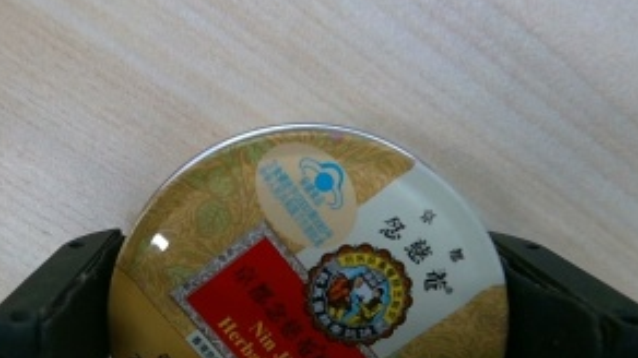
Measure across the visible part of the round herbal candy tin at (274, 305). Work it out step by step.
Physical span: about 6.0 cm
Edges: (110, 305), (505, 305)
Span in the image = 505 - 110 = 395 px
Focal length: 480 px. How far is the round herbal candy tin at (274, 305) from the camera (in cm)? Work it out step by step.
Depth = focal length * physical span / span in the image = 480 * 6.0 / 395 = 7.3 cm
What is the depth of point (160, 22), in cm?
9.6
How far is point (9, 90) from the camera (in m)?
0.100
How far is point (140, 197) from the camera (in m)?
0.103
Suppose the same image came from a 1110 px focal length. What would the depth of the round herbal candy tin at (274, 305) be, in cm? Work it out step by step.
Depth = focal length * physical span / span in the image = 1110 * 6.0 / 395 = 16.9 cm
